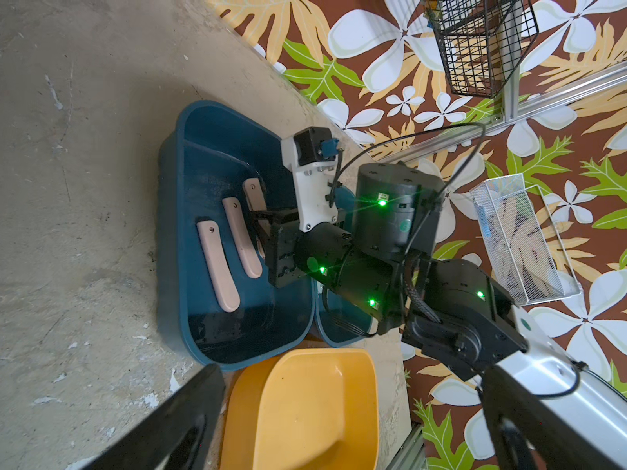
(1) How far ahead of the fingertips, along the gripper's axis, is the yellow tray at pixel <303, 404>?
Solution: about 16.5 cm
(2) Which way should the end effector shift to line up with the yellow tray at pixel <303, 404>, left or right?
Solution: left
